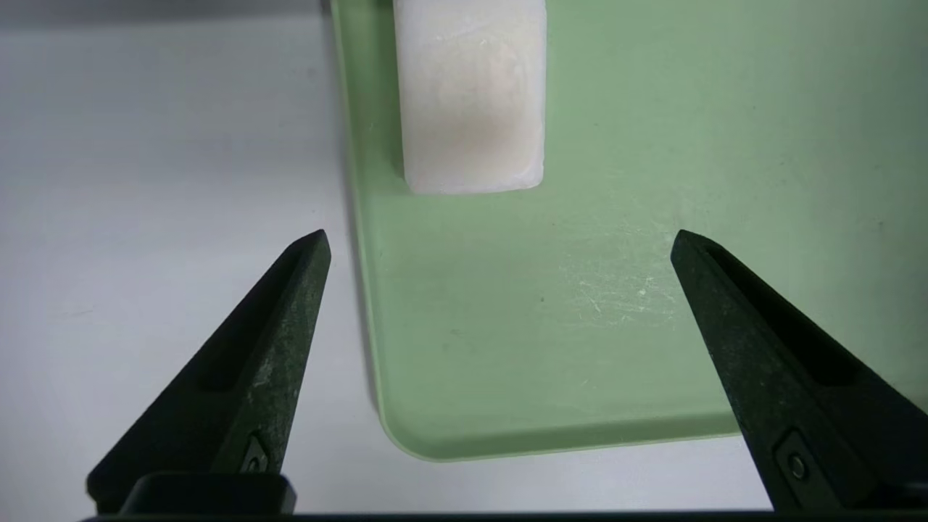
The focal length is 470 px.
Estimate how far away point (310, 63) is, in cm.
20.8
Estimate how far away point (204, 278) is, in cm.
23.2
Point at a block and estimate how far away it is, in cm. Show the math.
Position in the image: (472, 93)
Endpoints: (399, 97), (545, 97)
Apparent size = 545 − 399 = 146 px
True size ≈ 5.9 cm
Depth = focal length × true size ÷ apparent size = 470 × 5.9 ÷ 146 = 19.0 cm
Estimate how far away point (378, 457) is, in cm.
26.9
